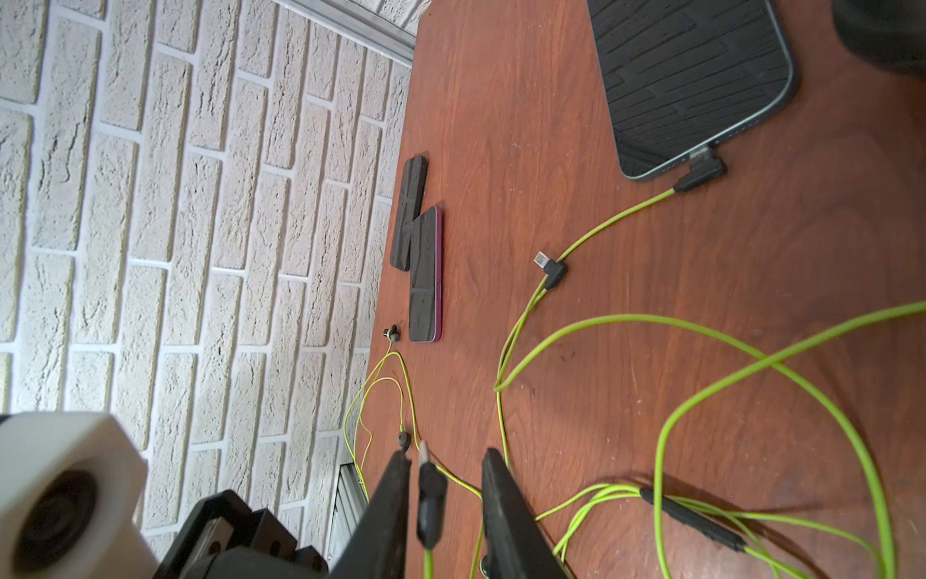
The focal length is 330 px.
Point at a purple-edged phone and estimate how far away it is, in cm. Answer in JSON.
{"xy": [426, 308], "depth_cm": 36.1}
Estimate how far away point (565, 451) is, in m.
0.192
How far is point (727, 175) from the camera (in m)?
0.140
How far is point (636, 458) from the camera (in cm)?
15.7
